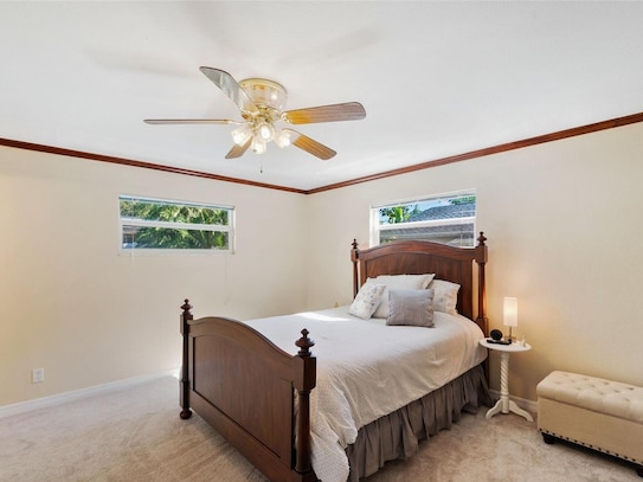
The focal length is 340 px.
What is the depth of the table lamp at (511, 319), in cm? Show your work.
Endpoints: (510, 296), (510, 342)
True size ≈ 38.3 cm
Apparent size = 342 - 296 = 46 px
Distance = focal length · true size / apparent size = 340 · 38.3 / 46 = 283.1 cm
